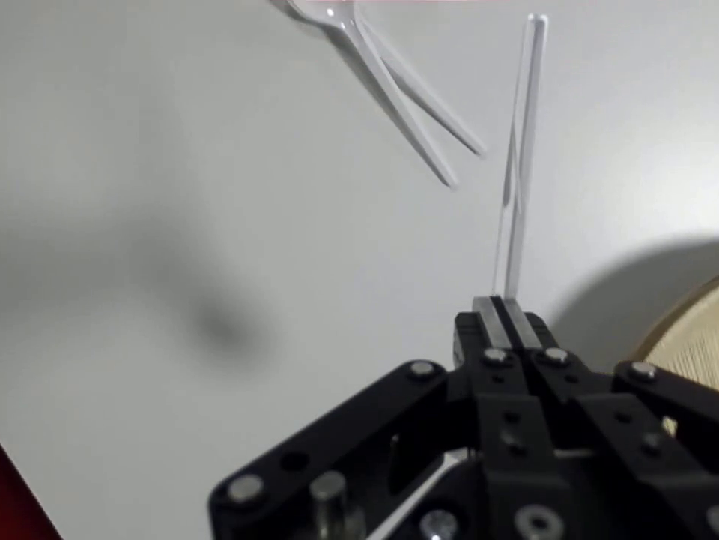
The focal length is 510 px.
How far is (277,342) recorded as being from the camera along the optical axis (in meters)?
0.323

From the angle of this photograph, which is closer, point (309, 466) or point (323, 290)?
point (309, 466)

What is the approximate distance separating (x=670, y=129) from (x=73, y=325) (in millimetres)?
384

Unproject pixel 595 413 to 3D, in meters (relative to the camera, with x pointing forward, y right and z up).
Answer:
(0.095, 0.045, -0.027)

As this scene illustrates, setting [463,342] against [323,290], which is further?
[323,290]

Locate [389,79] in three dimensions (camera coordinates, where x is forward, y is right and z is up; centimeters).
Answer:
(29.6, 1.8, 11.0)

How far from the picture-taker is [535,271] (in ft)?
1.058

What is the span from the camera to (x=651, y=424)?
9.1cm

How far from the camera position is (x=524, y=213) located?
1.036ft

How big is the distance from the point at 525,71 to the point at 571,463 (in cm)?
26.9

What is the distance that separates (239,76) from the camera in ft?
0.969

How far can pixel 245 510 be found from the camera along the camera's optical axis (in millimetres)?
82

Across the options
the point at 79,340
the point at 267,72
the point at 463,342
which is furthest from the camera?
the point at 79,340

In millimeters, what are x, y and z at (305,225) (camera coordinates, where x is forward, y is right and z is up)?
(311, -32, 27)

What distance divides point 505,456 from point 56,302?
304mm

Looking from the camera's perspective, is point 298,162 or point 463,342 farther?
point 298,162

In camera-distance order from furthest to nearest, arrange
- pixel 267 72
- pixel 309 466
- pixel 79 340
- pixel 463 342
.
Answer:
pixel 79 340 > pixel 267 72 > pixel 463 342 > pixel 309 466

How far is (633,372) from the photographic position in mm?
115

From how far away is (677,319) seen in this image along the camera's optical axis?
0.291 m

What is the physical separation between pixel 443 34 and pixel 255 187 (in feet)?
0.465

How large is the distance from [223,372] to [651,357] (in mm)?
259

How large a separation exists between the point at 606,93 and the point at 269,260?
23.0 cm

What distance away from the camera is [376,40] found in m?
0.292
